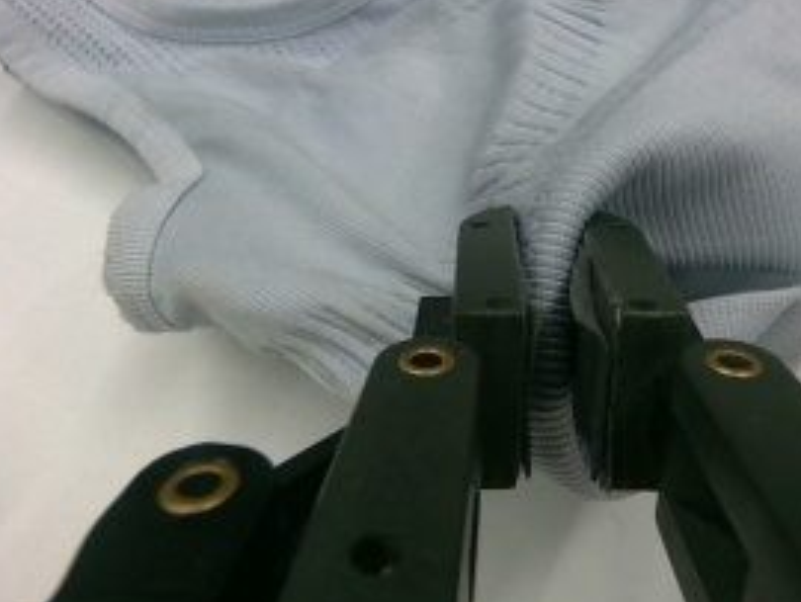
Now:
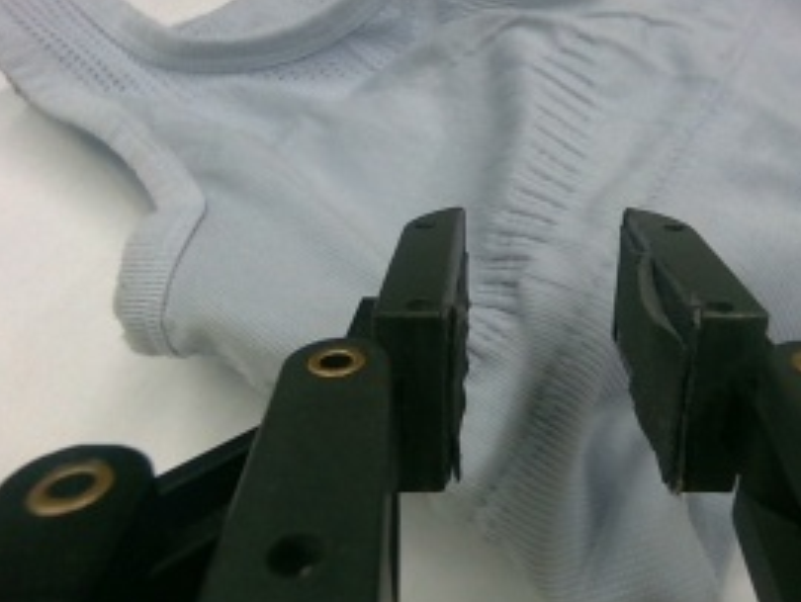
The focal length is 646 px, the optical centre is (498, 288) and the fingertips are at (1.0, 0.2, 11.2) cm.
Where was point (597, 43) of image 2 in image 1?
out of view
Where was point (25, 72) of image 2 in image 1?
[14, 51]
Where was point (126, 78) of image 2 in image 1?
[118, 52]
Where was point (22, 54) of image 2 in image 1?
[9, 31]
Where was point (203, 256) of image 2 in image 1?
[191, 225]
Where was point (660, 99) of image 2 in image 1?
[674, 20]
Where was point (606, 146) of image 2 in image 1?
[611, 73]
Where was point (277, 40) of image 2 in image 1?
[275, 11]
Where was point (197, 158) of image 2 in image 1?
[193, 127]
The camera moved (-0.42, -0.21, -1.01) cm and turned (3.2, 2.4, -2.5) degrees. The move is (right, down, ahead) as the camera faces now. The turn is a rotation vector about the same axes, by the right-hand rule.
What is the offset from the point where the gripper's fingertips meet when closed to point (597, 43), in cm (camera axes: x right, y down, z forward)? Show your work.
Same point in image 1: out of view, so can't triangulate
Estimated depth ≈ 22.3 cm
Right of the camera = (x - centre x) × depth / focal length = (597 - 498) × 22.3 / 646 = 3.4 cm
Down from the camera = (y - centre y) × depth / focal length = (43 - 288) × 22.3 / 646 = -8.5 cm
From the fingertips = (right, down, depth) - fingertips = (3.4, -8.5, 22.3) - (1.0, 0.2, 11.2) = (2.4, -8.7, 11.1) cm
If I closed now, would that point be between the fingertips? no
